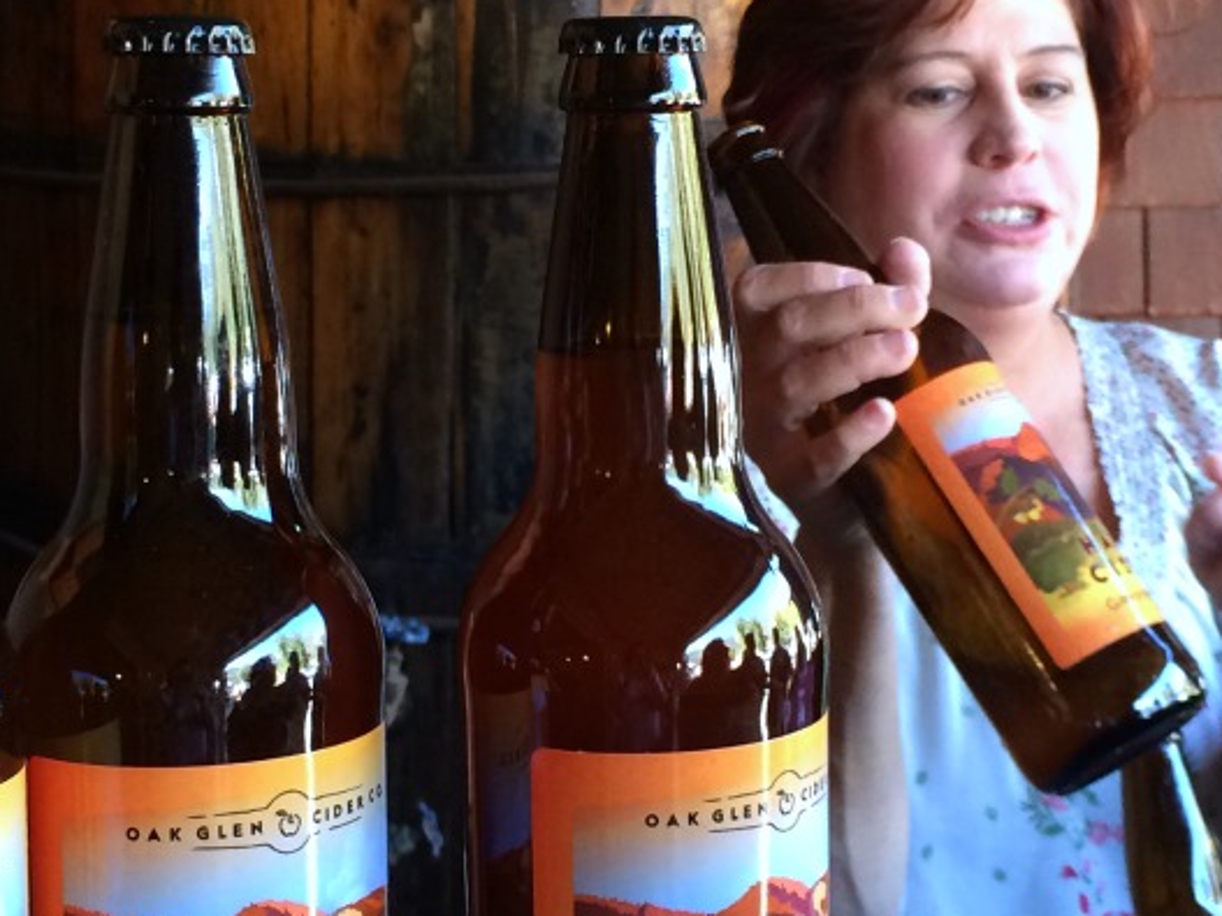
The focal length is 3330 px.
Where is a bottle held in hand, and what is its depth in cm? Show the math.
Location: (988, 525)
Opposite edges: (738, 126), (1128, 757)
Apparent size = sqrt((1128 - 738)^2 + (757 - 126)^2) = 742 px
True size: about 28.2 cm
Distance from the camera = focal length * true size / apparent size = 3330 * 28.2 / 742 = 126.6 cm
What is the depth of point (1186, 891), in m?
1.479
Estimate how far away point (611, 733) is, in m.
1.023
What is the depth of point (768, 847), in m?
1.015
